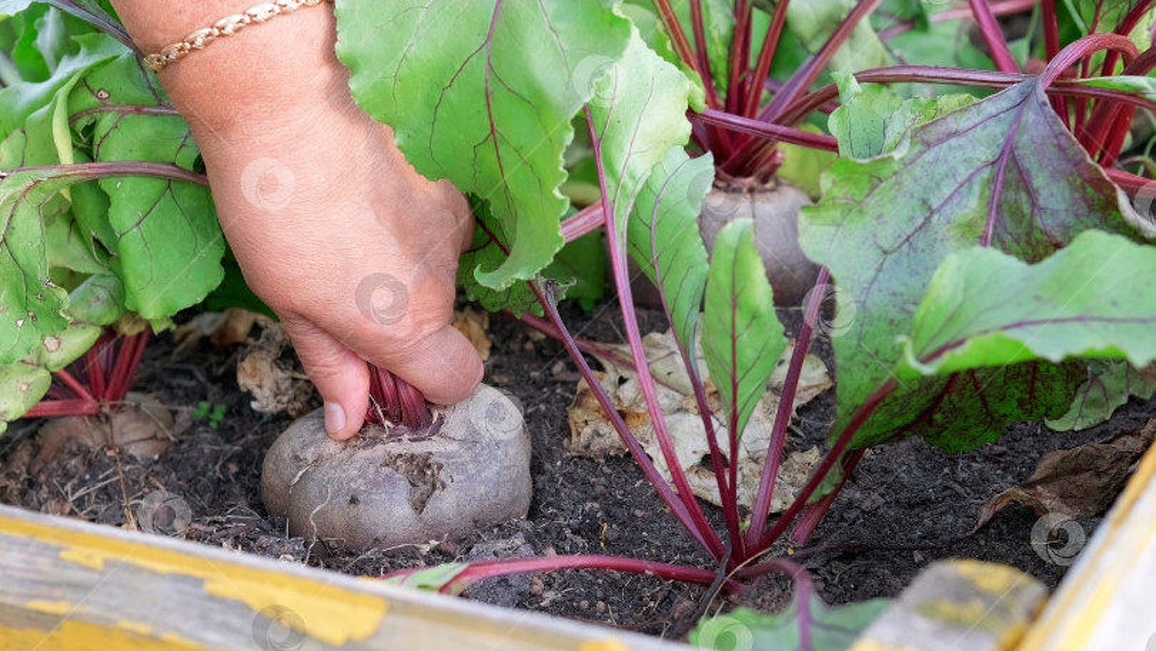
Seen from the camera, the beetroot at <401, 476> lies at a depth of 0.550 meters.
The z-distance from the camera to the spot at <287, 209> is 0.492 meters.
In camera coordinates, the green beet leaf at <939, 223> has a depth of 0.458 meters.
